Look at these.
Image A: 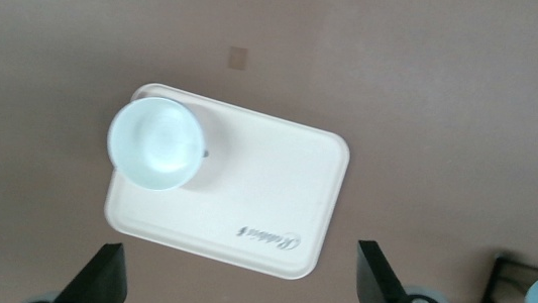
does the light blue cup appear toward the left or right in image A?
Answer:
left
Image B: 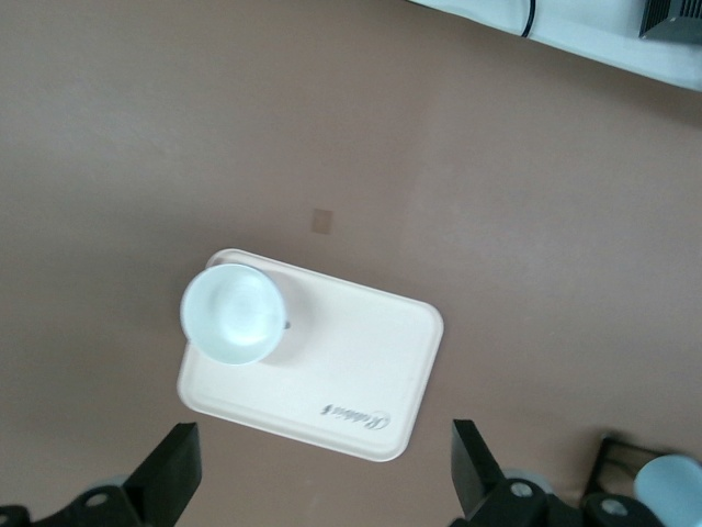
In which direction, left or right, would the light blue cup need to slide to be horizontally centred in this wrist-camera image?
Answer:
right
